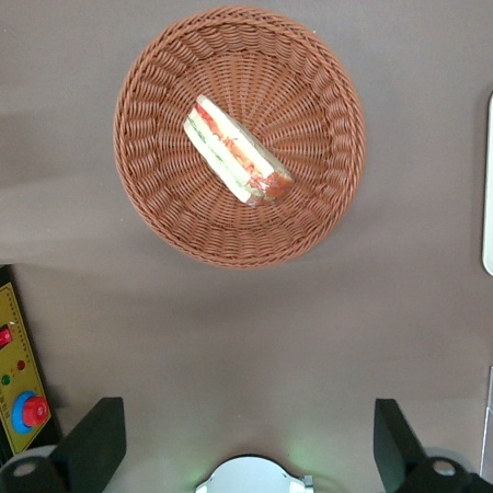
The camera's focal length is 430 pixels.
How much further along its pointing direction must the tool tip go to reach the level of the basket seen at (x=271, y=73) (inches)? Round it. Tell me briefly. 15 inches along the approach axis.
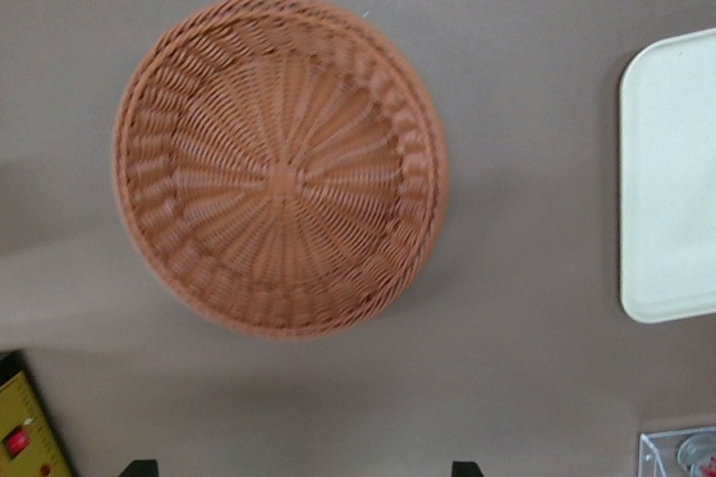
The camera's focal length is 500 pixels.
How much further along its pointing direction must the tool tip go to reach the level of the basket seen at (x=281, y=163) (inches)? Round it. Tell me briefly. 13 inches along the approach axis.
